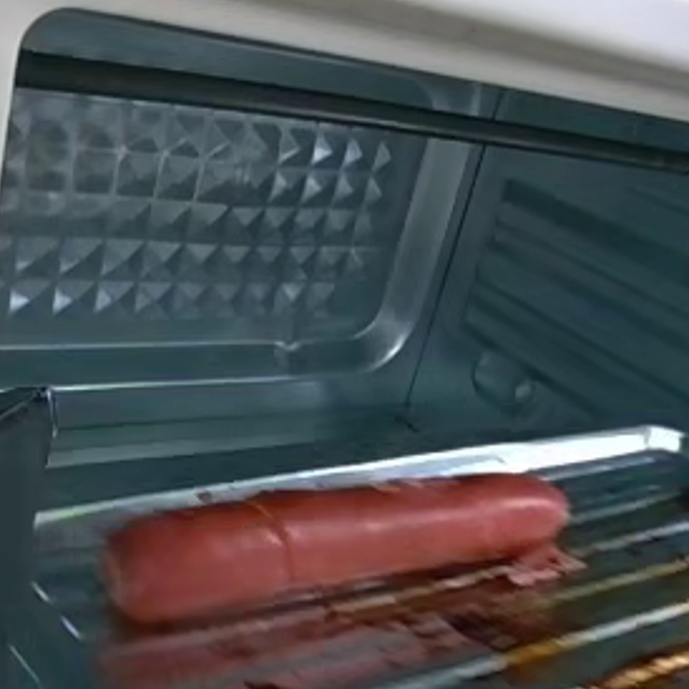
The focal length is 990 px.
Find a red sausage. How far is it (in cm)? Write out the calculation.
Location: (177, 564)
Edges: (326, 491), (344, 585)
Apparent size = √((344 − 326)² + (585 − 491)²) = 96 px
True size ≈ 2.1 cm
Depth = focal length × true size / apparent size = 990 × 2.1 / 96 = 21.7 cm
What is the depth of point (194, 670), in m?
0.180
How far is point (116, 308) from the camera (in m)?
0.354
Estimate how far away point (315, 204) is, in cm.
37.6
